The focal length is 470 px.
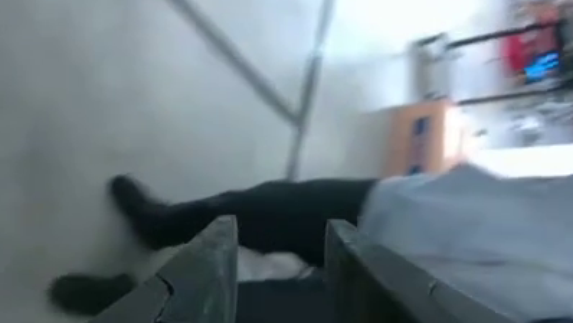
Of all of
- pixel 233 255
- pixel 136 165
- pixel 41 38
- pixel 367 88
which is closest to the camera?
pixel 233 255

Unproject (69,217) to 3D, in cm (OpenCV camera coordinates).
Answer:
(-55.8, 14.3, 115.2)

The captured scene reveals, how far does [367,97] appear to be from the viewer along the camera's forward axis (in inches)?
110.75

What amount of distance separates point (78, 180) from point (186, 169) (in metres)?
0.401

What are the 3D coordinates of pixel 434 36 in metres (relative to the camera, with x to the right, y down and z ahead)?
(1.166, -0.995, 3.832)

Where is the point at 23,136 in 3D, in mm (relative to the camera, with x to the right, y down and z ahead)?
(-635, -61, 1069)

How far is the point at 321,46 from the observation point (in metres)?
2.373

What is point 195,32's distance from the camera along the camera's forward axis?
1607 mm

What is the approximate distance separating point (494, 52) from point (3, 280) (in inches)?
206.66

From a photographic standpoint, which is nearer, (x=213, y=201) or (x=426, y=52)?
(x=213, y=201)

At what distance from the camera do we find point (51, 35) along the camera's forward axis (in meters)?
1.149

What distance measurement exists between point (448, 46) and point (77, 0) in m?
3.219

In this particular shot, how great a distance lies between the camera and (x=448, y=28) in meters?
4.431

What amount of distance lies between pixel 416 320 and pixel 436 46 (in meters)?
4.116

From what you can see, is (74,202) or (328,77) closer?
(74,202)

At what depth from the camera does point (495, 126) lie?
4.462 metres

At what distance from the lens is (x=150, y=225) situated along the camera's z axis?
1.232 meters

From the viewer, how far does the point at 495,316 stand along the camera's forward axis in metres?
0.067

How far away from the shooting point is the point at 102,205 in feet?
4.061

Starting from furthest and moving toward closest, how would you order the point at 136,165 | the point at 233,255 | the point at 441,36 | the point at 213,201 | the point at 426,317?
the point at 441,36 → the point at 136,165 → the point at 213,201 → the point at 233,255 → the point at 426,317

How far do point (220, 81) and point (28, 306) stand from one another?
98.5 cm

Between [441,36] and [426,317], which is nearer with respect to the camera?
[426,317]

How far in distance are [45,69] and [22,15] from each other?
14.1 centimetres
